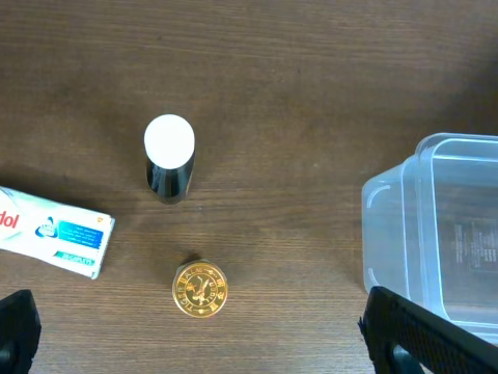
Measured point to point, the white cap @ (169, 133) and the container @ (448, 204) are 28.8 cm apart.
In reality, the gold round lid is 4.0 cm wide.
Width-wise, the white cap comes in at 3.0 cm.
